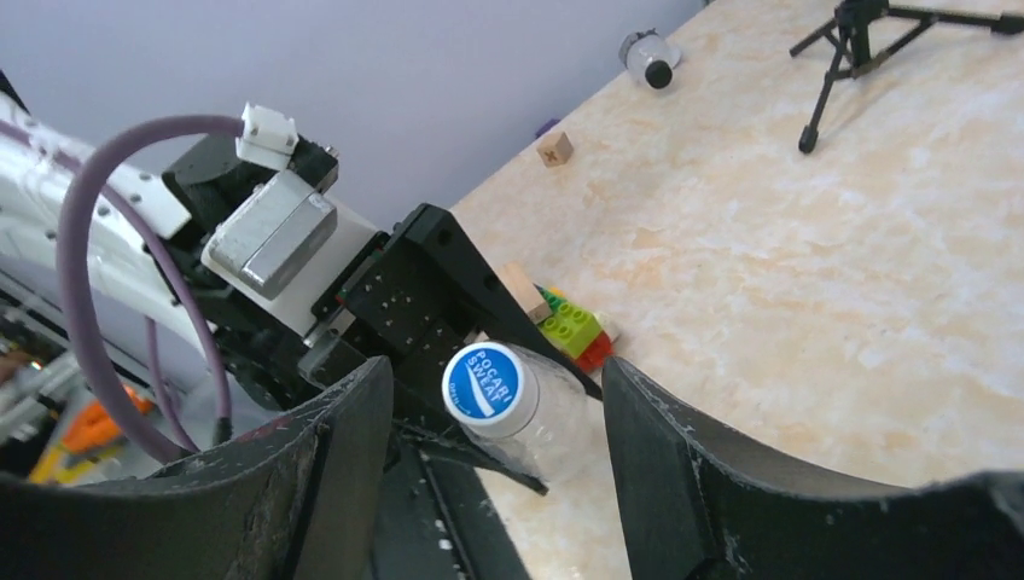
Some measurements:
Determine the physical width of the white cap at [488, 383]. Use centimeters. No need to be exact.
My estimate is 3 centimeters.
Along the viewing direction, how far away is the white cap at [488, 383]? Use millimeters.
It's 178 millimeters away.
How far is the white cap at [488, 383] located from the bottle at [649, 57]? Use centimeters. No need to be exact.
That's roughly 60 centimeters.
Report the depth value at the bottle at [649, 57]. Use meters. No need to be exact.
It's 0.65 meters away.
